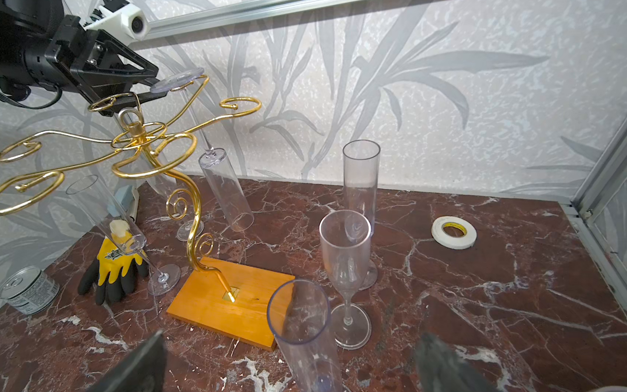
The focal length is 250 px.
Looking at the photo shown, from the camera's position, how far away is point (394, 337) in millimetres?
387

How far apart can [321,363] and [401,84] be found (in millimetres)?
514

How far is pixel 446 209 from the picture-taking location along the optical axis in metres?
0.569

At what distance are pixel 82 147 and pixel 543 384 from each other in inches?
42.78

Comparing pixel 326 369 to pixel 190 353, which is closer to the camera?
pixel 326 369

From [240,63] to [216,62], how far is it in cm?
6.6

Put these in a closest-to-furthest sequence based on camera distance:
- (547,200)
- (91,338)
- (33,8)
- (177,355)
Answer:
(33,8)
(177,355)
(91,338)
(547,200)

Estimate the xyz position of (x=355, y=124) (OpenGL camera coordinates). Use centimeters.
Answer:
(9.8, 15.9, -61.4)

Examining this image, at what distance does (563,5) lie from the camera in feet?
1.384

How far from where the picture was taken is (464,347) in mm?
371

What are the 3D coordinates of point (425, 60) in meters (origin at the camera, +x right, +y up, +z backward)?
(0.212, 0.242, -0.505)

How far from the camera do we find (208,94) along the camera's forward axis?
658 millimetres

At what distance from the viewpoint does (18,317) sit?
1.522ft

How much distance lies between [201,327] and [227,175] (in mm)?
254

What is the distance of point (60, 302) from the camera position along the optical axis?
48.4 centimetres

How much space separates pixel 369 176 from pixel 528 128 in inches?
16.50

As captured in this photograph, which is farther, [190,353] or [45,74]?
[190,353]

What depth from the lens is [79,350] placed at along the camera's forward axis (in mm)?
405

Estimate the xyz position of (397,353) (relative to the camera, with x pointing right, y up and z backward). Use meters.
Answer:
(0.120, -0.213, -0.370)

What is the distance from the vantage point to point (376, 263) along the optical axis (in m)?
0.485

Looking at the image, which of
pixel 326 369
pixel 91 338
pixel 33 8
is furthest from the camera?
pixel 91 338

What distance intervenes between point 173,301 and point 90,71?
36.3 cm

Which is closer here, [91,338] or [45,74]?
[45,74]
